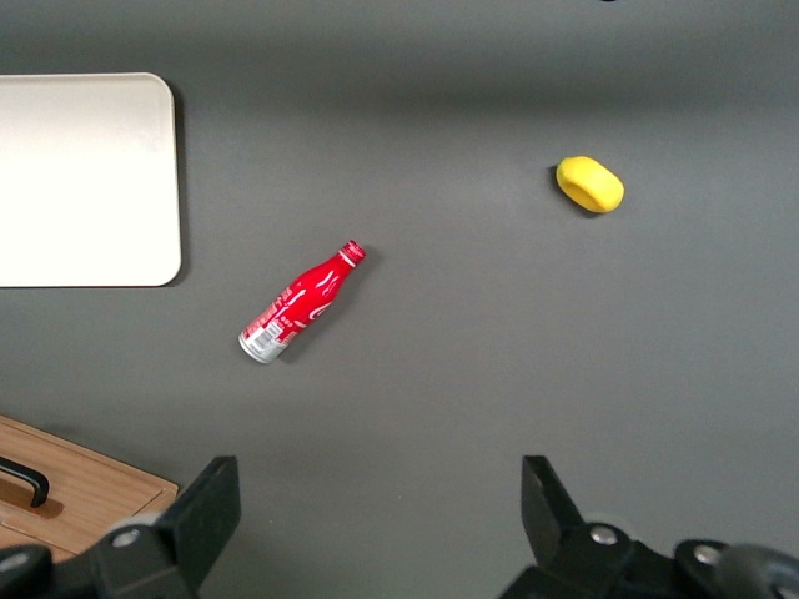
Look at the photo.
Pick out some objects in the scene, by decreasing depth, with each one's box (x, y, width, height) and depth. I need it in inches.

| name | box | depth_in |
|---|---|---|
| white tray | [0, 74, 181, 213] | 24.5 |
| red bottle | [238, 241, 128, 122] | 22.1 |
| wooden drawer box | [0, 416, 177, 144] | 22.1 |
| yellow object | [556, 156, 68, 56] | 22.0 |

